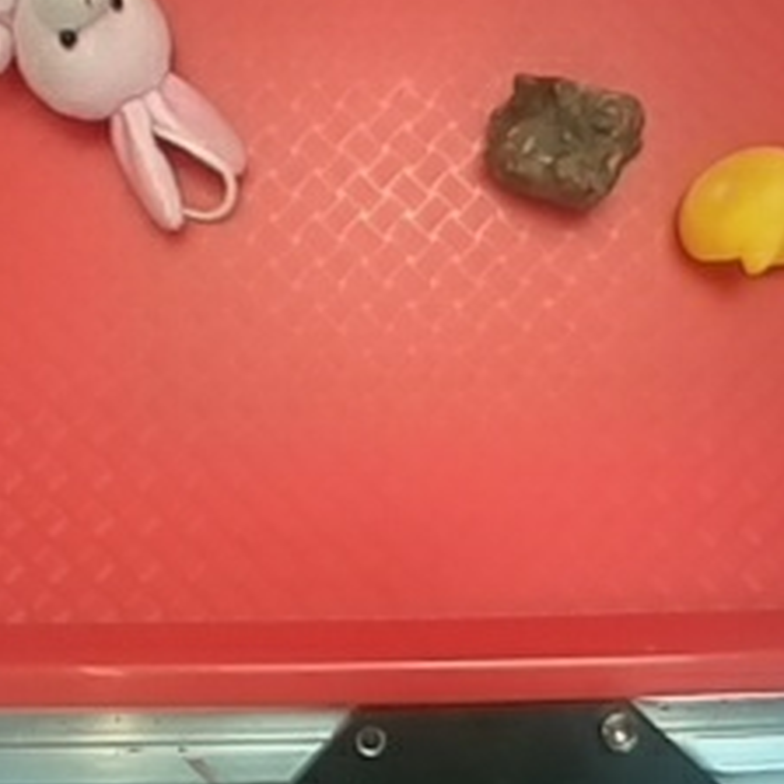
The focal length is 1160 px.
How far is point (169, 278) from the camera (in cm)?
29.5
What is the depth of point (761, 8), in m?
0.303
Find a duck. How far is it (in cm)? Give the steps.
Location: (747, 211)
Edges: (749, 148), (749, 274)
Size in the image = 274 - 148 = 126 px
Physical size: about 3.1 cm
Distance = focal length * physical size / size in the image = 1160 * 3.1 / 126 = 28.5 cm
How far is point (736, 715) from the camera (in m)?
0.287
